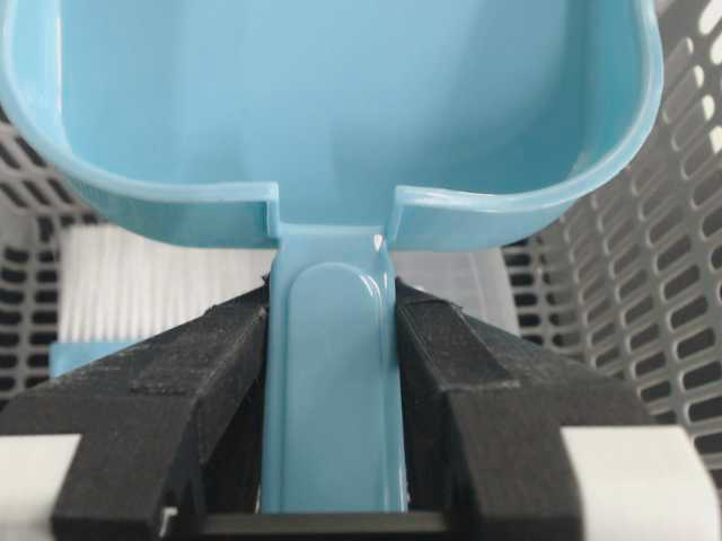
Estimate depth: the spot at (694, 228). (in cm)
34.7 cm.
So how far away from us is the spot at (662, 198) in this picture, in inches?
Somewhere near 14.6 in.
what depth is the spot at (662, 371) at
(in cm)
Around 36.7 cm.
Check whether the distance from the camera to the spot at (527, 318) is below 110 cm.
yes
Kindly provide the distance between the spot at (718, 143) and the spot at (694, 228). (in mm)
Around 41 mm, point to point.
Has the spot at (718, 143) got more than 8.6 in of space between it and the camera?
yes
